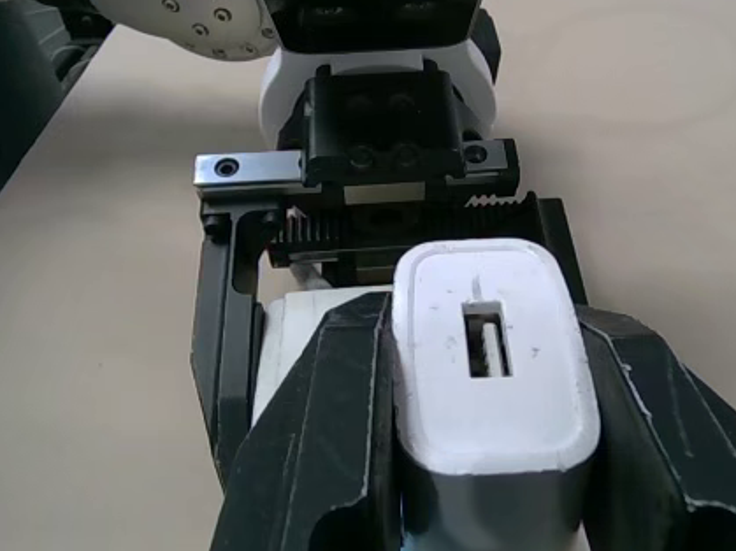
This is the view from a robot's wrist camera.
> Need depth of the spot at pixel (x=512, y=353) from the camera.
about 7.8 centimetres
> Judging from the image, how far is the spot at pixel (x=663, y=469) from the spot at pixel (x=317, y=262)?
about 11.3 centimetres
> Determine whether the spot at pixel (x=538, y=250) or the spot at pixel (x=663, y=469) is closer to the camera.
the spot at pixel (x=663, y=469)
